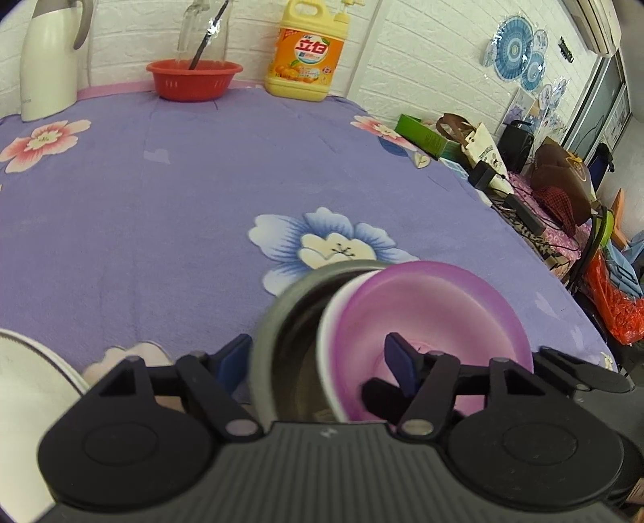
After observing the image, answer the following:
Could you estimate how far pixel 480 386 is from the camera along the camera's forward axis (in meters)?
0.09

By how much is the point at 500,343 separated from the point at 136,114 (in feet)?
1.69

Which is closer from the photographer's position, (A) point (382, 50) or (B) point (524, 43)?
(A) point (382, 50)

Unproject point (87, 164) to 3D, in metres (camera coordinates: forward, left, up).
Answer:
(0.229, 0.263, 0.110)

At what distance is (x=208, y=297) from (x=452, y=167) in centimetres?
71.4

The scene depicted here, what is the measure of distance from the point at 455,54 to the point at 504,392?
107.2 centimetres

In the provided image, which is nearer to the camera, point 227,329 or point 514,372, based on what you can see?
point 514,372

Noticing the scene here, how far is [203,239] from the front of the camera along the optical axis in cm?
20.8

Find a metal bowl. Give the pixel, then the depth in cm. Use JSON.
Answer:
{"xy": [274, 322], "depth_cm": 13.6}

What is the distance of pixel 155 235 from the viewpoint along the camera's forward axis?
0.641 ft

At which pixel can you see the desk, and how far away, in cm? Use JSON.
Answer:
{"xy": [161, 201], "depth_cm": 22.2}

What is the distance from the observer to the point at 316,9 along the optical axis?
1.527ft

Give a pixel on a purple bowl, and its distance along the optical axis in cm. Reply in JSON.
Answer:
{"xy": [435, 306], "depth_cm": 16.1}

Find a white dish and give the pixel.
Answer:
[24,370]

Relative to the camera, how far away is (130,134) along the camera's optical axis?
29.3 cm

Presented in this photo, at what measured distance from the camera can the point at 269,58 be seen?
568mm

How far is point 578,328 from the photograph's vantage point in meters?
0.28

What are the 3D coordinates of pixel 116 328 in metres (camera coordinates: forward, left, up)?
(0.137, 0.124, -0.035)

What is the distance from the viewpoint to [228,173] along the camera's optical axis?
11.07 inches

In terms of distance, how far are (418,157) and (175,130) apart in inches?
14.72

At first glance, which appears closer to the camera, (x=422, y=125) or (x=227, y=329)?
(x=227, y=329)
